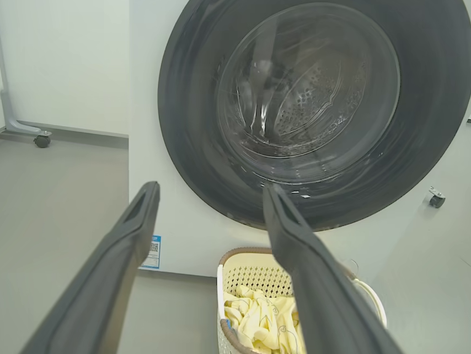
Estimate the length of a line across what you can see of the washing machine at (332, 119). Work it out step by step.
True span ≈ 52.6 cm
Edges: (130, 119), (465, 119)
Span in pixels = 465 - 130 = 335 px
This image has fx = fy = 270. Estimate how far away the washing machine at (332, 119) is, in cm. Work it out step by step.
Depth = focal length * true span / span in pixels = 270 * 52.6 / 335 = 42.4 cm
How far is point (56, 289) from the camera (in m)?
0.574
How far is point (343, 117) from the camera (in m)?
0.484
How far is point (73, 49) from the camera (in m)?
1.034
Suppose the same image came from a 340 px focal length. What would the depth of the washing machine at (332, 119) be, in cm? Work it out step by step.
Depth = focal length * true span / span in pixels = 340 * 52.6 / 335 = 53.4 cm
